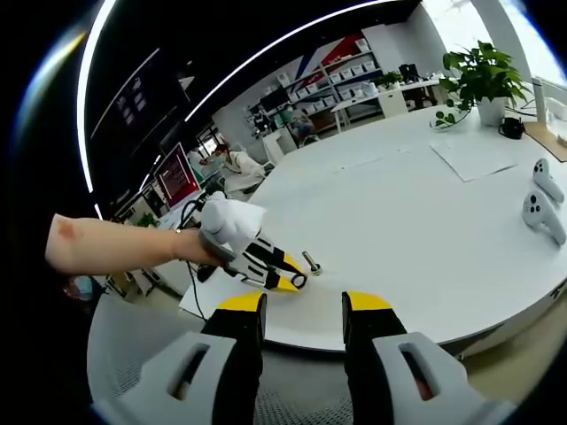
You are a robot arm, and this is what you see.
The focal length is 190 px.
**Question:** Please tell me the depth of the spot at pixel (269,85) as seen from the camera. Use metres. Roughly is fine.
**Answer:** 4.47 metres

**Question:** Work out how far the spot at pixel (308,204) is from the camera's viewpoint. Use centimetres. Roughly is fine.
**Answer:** 58 centimetres

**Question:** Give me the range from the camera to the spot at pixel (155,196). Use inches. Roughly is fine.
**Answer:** 161 inches

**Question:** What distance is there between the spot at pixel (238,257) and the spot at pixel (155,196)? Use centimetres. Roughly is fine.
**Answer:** 545 centimetres

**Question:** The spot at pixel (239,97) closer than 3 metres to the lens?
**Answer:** No

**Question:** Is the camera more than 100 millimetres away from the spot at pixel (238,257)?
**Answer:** Yes

